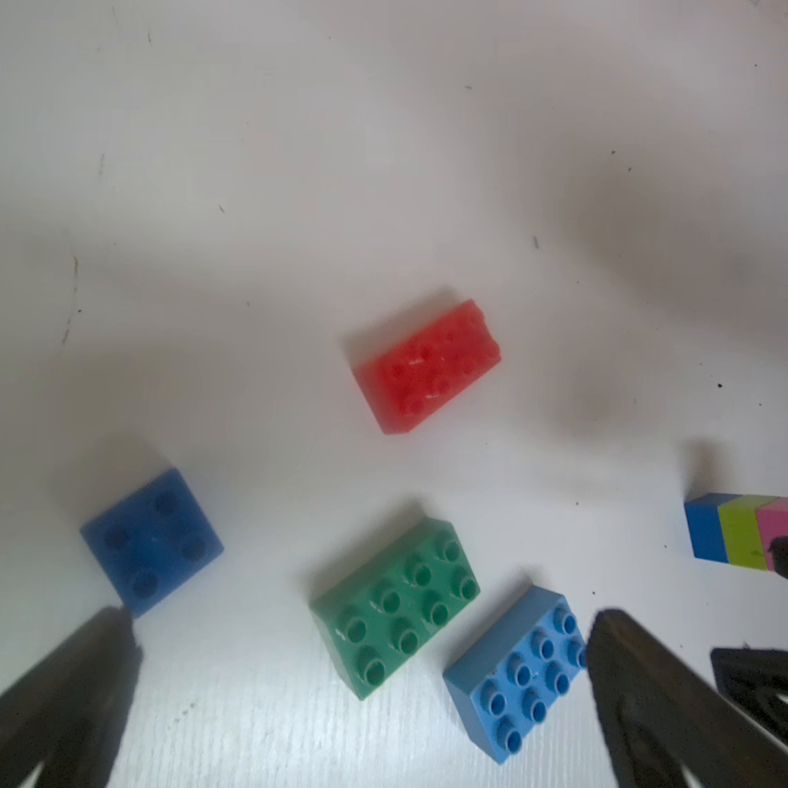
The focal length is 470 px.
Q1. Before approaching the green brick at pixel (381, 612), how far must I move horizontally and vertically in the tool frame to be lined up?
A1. 7 millimetres to the right and 67 millimetres down.

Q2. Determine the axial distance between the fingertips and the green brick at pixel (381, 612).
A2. About 55 millimetres.

